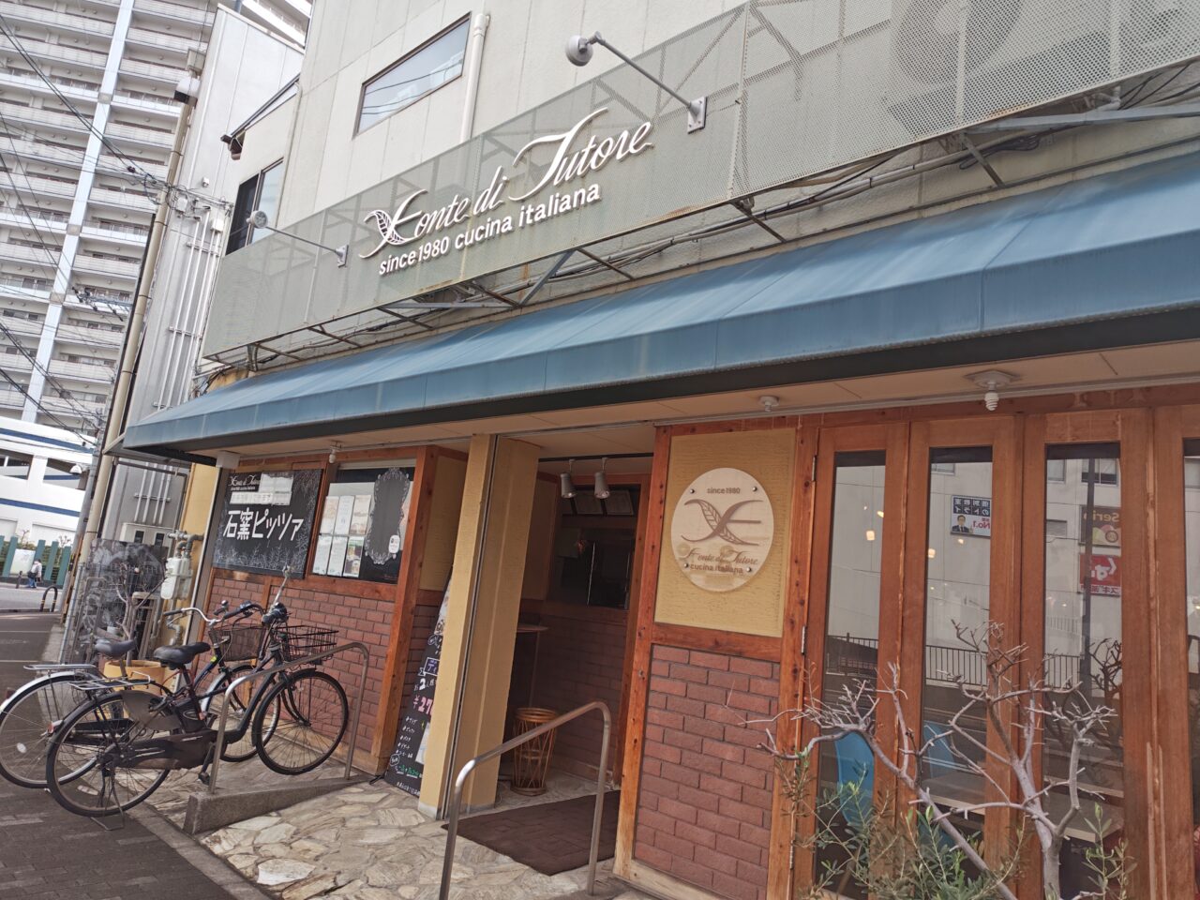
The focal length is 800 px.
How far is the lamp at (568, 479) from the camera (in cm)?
568.3
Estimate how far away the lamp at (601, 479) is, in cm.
546.9
